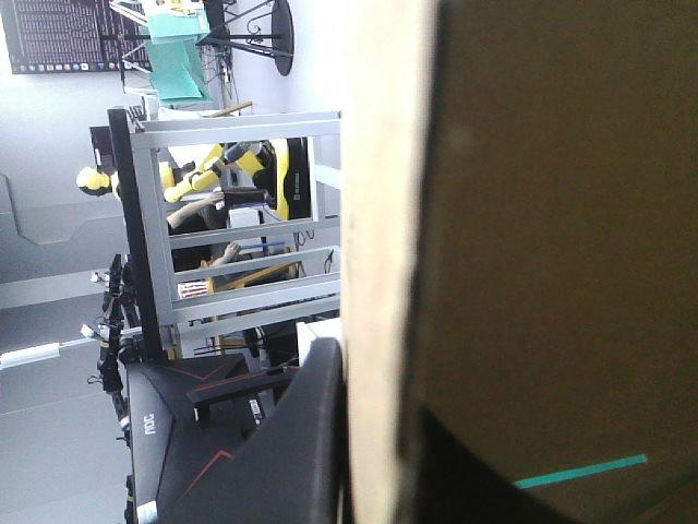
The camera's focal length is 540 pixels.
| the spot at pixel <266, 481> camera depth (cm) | 6.7 |
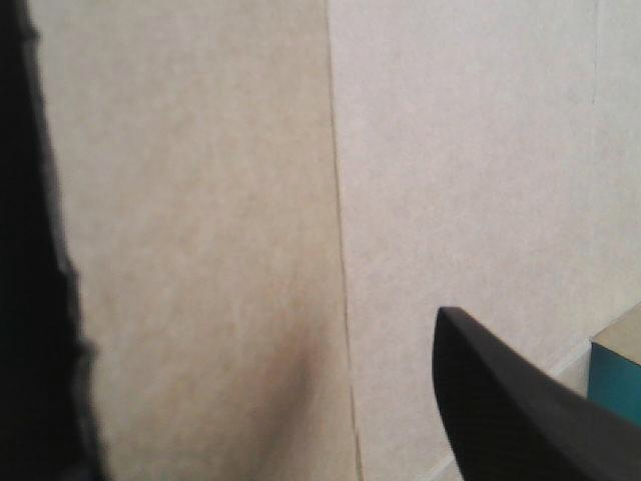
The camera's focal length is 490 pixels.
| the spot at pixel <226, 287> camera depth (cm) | 14.0 |
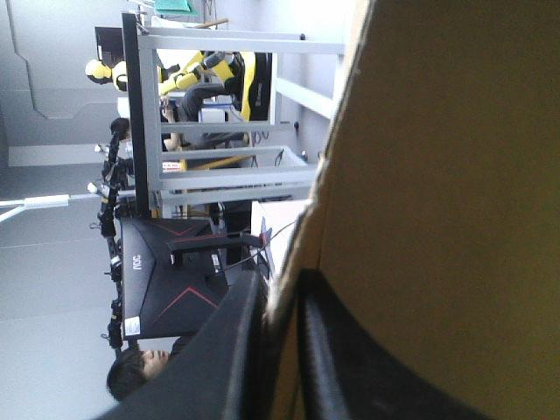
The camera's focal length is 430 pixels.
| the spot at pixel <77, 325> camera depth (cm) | 366.9 |
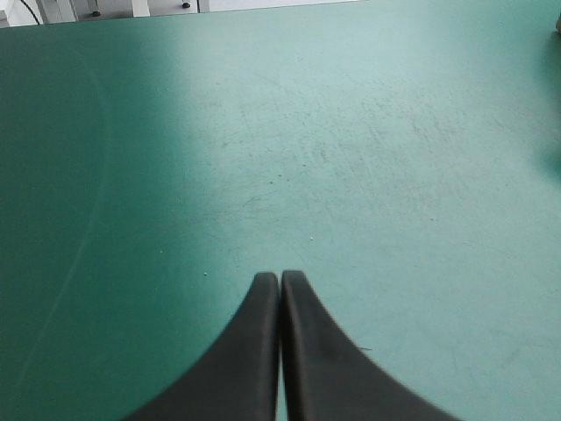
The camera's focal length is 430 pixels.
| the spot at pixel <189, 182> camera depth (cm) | 41.9 |
